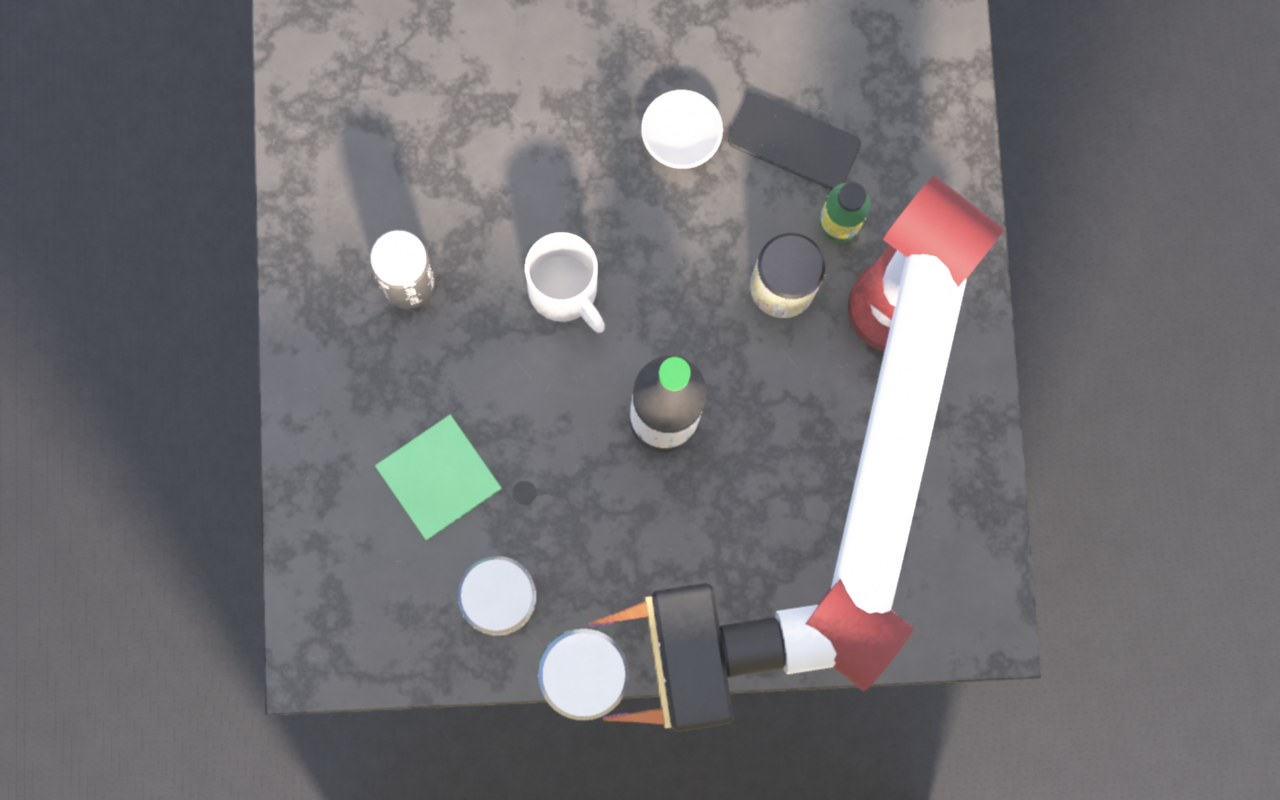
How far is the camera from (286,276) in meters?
2.348

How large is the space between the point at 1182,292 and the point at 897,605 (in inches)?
49.28

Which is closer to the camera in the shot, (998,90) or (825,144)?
(825,144)

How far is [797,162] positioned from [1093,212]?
1.124m

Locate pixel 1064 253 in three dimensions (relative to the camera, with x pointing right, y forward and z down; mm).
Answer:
(683, 3343, -236)

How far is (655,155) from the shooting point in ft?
7.725

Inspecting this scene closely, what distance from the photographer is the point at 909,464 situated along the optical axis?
1.949 meters

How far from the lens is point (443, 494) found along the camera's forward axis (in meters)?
2.307

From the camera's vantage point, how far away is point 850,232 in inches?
91.80

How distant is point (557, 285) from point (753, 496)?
325mm

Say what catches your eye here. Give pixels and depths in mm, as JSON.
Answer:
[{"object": "mug", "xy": [563, 279], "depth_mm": 2352}]

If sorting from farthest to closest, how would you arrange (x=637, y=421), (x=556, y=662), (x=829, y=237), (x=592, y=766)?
(x=592, y=766)
(x=829, y=237)
(x=637, y=421)
(x=556, y=662)

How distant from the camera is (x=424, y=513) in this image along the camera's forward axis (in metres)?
2.303

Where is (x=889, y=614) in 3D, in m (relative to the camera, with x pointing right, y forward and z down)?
(0.235, 1.961, 0.202)

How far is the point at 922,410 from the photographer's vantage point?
1.948 metres

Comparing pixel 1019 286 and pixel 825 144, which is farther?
pixel 1019 286

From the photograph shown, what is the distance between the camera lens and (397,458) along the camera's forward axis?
2312 millimetres

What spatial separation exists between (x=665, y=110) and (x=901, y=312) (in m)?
0.539
